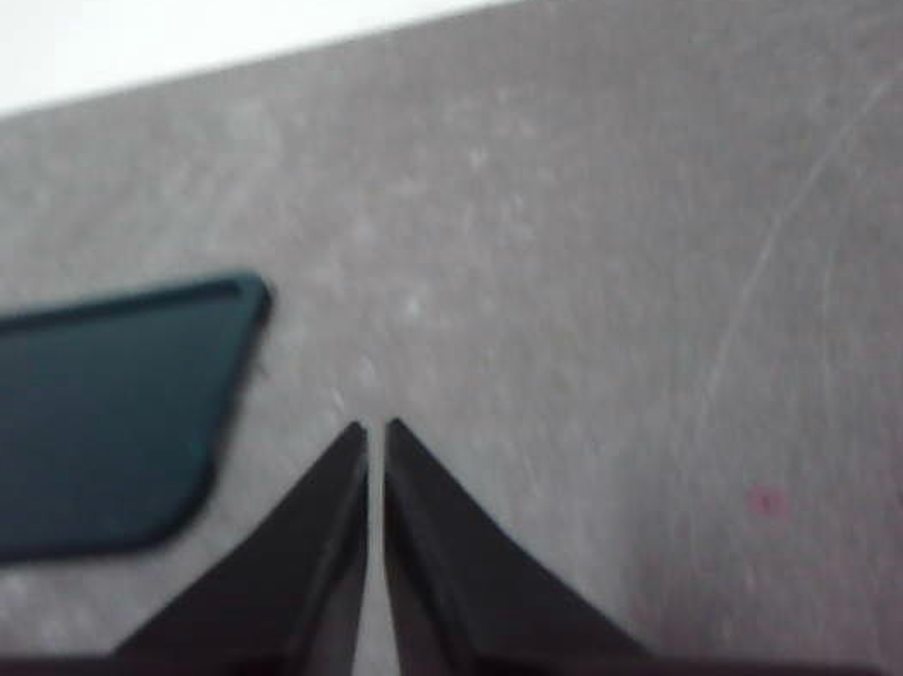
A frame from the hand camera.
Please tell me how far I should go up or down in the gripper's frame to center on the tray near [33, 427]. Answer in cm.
12.7 down
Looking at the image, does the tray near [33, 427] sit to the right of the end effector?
No.
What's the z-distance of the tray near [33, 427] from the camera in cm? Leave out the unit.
35.5
